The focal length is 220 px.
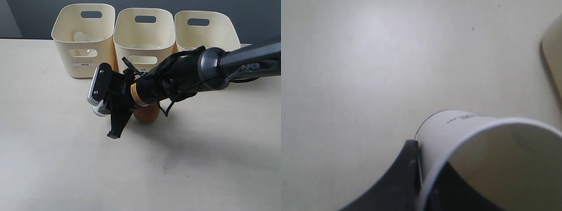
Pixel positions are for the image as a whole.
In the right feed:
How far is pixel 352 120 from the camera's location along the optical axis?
0.621 feet

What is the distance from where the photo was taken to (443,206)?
0.063m

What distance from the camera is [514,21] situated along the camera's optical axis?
28.5cm

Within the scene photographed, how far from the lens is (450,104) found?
0.220 m

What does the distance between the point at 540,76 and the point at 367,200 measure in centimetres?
26.1

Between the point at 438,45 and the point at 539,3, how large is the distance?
0.183m

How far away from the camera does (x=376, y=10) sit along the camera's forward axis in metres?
0.233

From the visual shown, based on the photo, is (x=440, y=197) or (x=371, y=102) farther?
(x=371, y=102)

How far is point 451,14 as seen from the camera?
26.0 centimetres

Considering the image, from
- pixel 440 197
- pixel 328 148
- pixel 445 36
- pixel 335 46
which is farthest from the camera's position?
pixel 445 36

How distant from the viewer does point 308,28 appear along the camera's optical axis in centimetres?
20.5

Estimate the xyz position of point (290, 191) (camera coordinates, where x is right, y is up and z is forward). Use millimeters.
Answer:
(-93, -61, 162)

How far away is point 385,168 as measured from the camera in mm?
184

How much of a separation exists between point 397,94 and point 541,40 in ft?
0.655

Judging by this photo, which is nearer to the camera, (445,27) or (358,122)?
(358,122)

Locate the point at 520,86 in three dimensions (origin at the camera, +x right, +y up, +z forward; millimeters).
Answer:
(112, 22, 252)

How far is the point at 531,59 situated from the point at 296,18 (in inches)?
10.16

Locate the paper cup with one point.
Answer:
[459,133]
